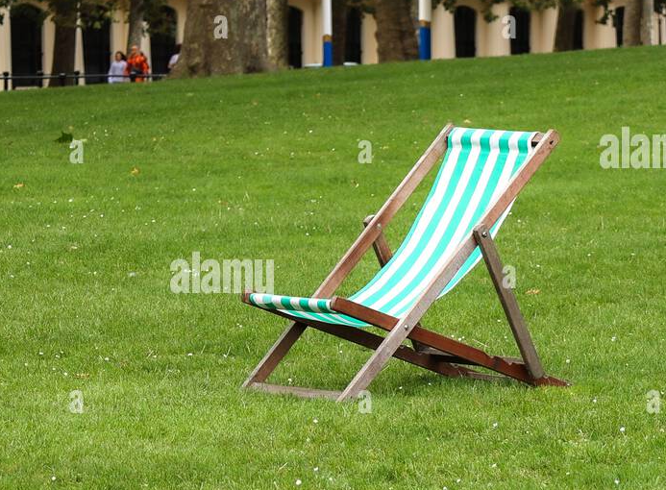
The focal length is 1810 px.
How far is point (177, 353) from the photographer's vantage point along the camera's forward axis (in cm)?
943

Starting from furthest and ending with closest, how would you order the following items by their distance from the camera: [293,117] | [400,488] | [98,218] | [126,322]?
[293,117] → [98,218] → [126,322] → [400,488]

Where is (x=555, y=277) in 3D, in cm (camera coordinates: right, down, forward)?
(140, 20, 1144)

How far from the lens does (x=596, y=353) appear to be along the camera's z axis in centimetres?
930

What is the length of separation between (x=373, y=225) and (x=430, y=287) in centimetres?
81

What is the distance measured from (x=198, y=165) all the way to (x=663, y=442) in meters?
9.77

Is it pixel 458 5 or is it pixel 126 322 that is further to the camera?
pixel 458 5

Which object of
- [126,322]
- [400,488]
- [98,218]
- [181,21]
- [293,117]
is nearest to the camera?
[400,488]

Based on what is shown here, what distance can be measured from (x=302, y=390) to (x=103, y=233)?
4978 millimetres

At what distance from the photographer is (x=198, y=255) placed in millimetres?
12249

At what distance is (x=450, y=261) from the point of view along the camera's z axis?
8.40m

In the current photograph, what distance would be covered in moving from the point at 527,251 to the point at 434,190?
3030 mm

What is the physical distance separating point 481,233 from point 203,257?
4.04m

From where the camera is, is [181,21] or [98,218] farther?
[181,21]

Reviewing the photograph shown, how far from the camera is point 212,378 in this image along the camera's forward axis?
8.77 m

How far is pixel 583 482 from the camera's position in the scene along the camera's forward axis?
681 centimetres

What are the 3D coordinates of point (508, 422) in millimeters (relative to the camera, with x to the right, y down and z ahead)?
(749, 756, 7738)

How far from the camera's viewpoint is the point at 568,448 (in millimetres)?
7285

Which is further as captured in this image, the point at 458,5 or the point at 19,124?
the point at 458,5

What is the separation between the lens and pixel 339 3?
156 ft

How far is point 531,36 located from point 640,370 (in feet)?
196

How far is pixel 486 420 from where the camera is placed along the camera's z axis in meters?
7.78

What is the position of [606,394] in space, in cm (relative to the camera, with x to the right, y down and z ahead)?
(125, 68, 830)
